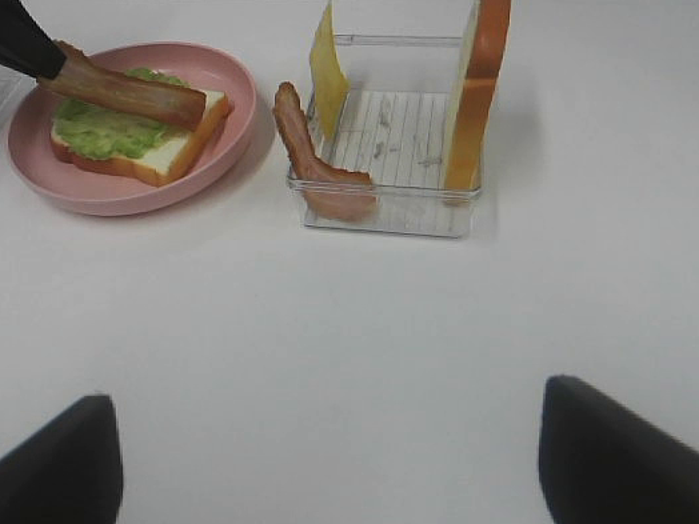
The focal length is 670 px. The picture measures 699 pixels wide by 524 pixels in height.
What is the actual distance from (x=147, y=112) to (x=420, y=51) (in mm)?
232

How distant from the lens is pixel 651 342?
41.7 cm

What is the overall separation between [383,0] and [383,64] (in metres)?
0.150

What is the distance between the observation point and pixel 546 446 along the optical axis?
12.0cm

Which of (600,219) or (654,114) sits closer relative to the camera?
(600,219)

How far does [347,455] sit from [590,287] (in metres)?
0.196

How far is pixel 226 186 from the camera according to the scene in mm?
523

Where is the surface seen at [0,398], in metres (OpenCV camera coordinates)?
(-0.215, 0.084, 0.406)

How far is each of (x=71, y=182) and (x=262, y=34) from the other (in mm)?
254

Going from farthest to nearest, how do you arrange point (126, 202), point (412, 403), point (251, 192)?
point (251, 192) > point (126, 202) > point (412, 403)

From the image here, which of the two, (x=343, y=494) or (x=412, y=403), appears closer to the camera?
(x=343, y=494)

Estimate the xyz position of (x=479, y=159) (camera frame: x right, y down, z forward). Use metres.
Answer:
(0.088, -0.070, 0.456)

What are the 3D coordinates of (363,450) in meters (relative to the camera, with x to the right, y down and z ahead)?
(0.008, 0.106, 0.376)

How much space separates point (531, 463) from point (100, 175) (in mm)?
383

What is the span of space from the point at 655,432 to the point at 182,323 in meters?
0.374

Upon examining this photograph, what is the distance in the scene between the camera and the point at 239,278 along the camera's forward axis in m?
0.462

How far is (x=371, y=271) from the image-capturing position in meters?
0.461

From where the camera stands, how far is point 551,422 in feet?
0.382

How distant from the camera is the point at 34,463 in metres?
0.090

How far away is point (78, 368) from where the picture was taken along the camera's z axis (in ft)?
1.370

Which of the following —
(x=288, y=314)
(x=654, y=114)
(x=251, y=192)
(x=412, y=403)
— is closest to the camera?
(x=412, y=403)

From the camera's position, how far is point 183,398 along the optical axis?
401 mm

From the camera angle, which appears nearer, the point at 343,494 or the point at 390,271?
the point at 343,494
